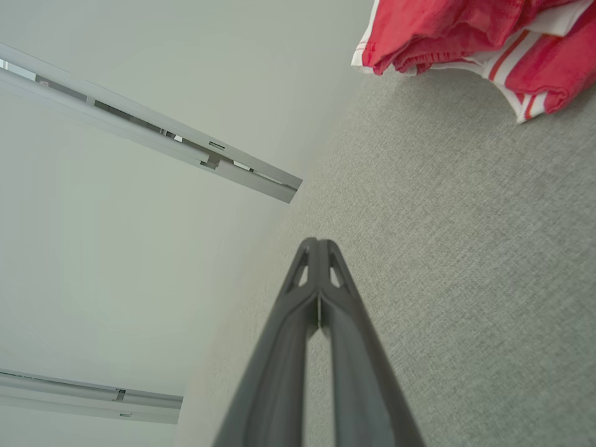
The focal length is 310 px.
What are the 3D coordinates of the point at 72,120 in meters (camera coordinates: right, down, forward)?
(-0.419, -0.191, 0.576)

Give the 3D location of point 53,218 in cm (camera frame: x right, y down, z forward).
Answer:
(-51.2, -1.0, 65.2)

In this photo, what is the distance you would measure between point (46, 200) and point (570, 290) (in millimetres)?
812

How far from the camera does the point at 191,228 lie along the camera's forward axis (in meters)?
0.72

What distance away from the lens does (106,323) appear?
31.94 inches

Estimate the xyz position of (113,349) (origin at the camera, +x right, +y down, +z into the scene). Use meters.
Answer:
(-0.510, 0.352, 0.862)

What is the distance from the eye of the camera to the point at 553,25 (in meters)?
0.14

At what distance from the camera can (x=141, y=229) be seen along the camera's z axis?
699 millimetres

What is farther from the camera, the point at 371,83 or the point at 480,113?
the point at 371,83

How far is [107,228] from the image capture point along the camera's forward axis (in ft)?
2.24

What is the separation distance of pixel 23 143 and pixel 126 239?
26.0 centimetres

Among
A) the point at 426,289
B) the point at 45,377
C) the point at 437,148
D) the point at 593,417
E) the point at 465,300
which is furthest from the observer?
the point at 45,377

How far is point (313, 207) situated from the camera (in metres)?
0.35

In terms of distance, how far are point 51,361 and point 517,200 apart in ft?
3.65

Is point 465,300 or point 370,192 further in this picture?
point 370,192

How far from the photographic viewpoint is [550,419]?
0.11 meters

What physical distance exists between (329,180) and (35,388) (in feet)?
3.50

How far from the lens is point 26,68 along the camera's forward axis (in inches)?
20.69

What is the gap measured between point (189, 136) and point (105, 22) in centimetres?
22.7

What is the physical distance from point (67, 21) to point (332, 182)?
55.0 cm

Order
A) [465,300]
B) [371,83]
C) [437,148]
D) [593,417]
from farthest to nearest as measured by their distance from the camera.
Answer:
1. [371,83]
2. [437,148]
3. [465,300]
4. [593,417]

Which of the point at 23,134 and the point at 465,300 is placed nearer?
the point at 465,300

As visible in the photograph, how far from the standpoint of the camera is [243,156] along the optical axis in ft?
2.23
